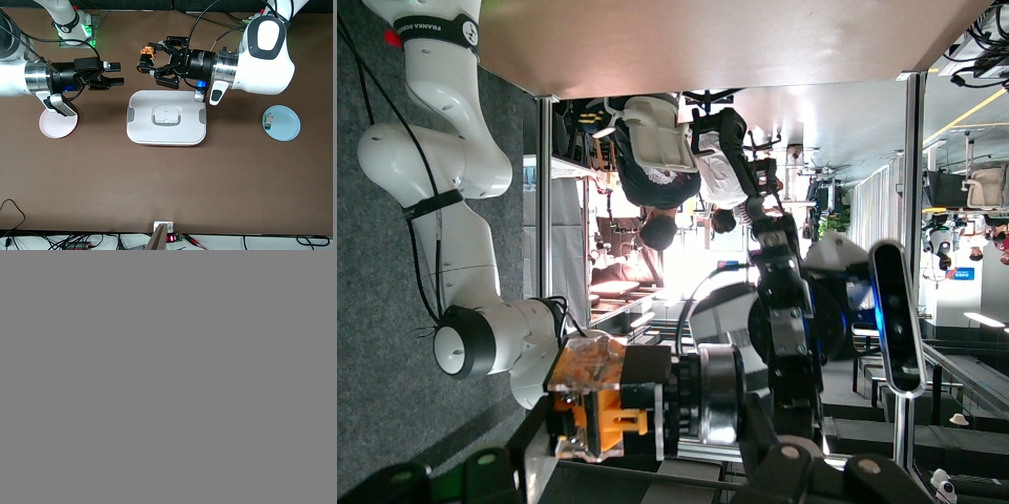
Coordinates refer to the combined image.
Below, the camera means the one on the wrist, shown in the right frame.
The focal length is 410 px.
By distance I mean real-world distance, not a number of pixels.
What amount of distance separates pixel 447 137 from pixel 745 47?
2.383 feet

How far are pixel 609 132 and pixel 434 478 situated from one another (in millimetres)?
2247

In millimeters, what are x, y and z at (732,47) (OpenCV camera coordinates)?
(140, -522, 1012)

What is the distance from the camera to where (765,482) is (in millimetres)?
94

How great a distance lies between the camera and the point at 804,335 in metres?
0.337

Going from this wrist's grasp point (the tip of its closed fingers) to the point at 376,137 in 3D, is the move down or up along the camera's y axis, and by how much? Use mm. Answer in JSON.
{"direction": "up", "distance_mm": 235}

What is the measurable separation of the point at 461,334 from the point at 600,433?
47.8 cm

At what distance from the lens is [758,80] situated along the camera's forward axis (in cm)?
122.4

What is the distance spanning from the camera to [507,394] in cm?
134.2

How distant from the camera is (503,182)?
2.596ft

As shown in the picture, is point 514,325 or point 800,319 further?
point 514,325

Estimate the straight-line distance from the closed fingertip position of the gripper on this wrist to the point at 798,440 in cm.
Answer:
11.3

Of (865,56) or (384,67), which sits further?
(865,56)

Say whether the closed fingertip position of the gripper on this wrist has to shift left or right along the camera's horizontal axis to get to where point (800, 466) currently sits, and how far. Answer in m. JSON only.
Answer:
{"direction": "right", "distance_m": 0.043}

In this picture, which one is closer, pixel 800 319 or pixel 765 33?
pixel 800 319

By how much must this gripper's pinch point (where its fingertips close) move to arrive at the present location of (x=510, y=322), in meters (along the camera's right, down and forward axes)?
(-0.228, 0.032, 0.420)

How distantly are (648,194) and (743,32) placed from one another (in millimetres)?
1310

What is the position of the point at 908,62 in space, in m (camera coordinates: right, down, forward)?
(0.626, -0.523, 1.087)

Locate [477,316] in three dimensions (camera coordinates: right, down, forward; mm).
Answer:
(-274, 83, 557)

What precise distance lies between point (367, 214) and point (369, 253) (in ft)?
0.268

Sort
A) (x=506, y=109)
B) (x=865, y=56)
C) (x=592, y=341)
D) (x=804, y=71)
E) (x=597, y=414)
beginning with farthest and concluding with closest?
(x=506, y=109)
(x=804, y=71)
(x=865, y=56)
(x=592, y=341)
(x=597, y=414)

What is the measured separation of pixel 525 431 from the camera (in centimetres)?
12.6

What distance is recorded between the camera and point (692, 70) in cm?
114.5

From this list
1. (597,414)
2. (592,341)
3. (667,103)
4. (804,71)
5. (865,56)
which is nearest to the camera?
(597,414)

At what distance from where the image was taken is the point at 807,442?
0.717ft

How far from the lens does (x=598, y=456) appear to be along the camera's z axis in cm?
13.3

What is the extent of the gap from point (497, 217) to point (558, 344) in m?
0.813
